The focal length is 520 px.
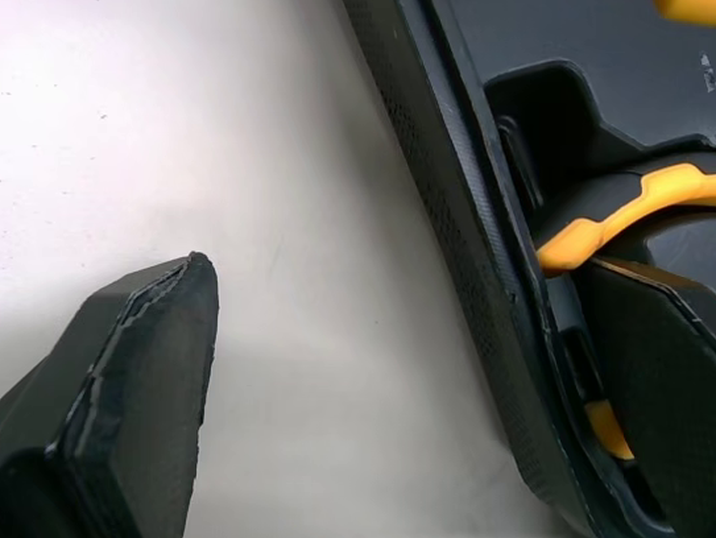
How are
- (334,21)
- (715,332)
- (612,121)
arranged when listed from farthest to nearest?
(334,21), (612,121), (715,332)

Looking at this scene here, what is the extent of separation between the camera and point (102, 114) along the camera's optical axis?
0.316 feet

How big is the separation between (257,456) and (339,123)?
0.225 feet

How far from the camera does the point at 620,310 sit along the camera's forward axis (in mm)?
82

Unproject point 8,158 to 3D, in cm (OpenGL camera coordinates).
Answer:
(-6.2, 2.0, -9.2)

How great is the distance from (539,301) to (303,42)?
0.071 meters

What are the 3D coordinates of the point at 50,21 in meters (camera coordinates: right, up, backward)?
(-0.057, 0.046, -0.095)

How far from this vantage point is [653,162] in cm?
9.4

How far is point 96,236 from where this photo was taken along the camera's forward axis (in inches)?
3.73

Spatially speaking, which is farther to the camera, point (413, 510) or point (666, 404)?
point (413, 510)

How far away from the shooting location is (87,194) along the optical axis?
0.095 m

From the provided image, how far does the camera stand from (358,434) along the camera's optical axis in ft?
0.350

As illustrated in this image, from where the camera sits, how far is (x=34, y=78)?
94 millimetres

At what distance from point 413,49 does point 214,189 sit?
4.7 cm

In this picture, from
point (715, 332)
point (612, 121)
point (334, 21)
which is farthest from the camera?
point (334, 21)

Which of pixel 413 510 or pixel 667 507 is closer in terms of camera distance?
pixel 667 507

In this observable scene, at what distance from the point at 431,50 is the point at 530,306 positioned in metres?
0.044

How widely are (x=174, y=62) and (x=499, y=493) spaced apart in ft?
0.375

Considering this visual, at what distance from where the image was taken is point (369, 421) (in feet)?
0.353

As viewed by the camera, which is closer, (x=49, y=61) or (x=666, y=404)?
(x=666, y=404)

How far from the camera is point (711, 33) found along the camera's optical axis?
0.364 ft

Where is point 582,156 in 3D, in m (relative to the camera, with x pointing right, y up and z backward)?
(0.042, 0.021, -0.096)

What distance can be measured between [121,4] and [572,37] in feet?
0.284
